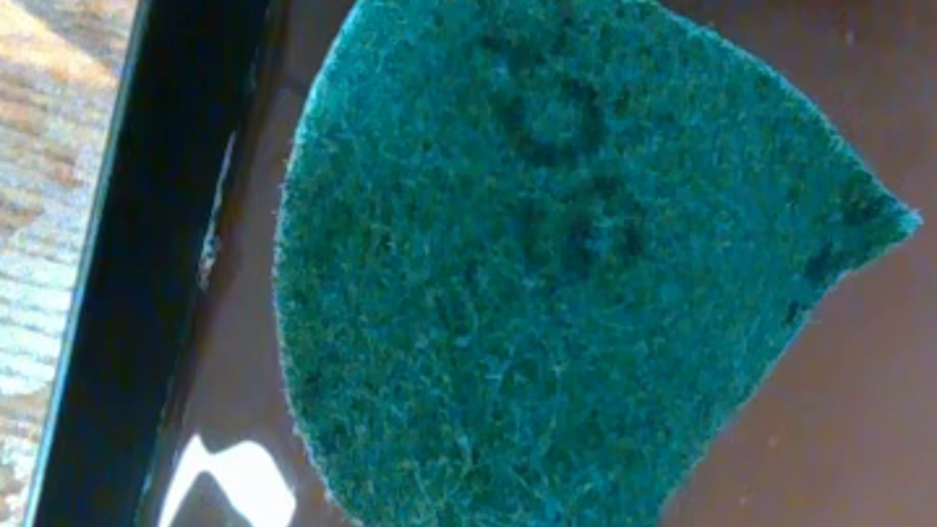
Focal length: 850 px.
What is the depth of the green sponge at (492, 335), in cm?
7.6
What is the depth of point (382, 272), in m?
0.074
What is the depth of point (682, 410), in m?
0.073
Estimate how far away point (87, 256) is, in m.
0.098
